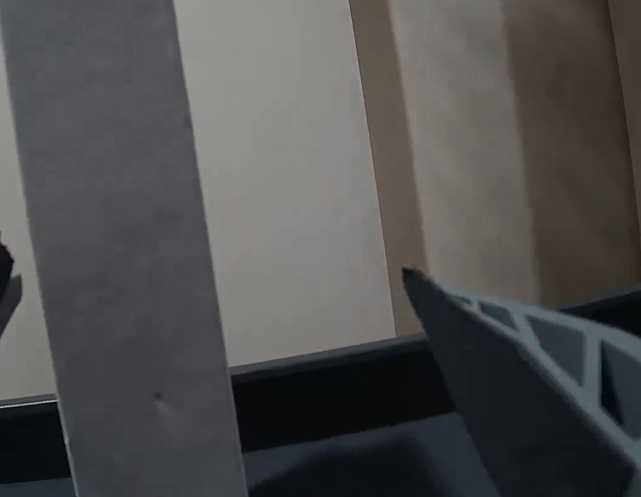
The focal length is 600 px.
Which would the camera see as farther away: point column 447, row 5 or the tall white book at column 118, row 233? point column 447, row 5
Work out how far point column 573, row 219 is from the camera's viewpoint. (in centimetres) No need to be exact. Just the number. 174
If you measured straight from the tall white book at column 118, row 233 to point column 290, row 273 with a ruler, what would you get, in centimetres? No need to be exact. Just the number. 130
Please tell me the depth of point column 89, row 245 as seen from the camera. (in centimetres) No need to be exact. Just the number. 13
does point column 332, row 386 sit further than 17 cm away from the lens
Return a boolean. True
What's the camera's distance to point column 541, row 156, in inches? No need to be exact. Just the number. 67
